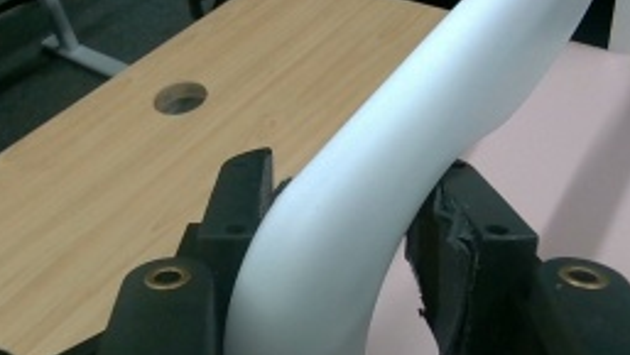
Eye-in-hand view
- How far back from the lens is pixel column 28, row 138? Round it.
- The distance from the camera to pixel column 28, row 138 is 47 cm.
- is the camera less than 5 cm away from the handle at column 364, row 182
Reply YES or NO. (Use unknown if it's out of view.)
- NO
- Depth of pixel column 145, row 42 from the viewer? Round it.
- Measured from the camera, pixel column 145, row 42 is 190 cm away.
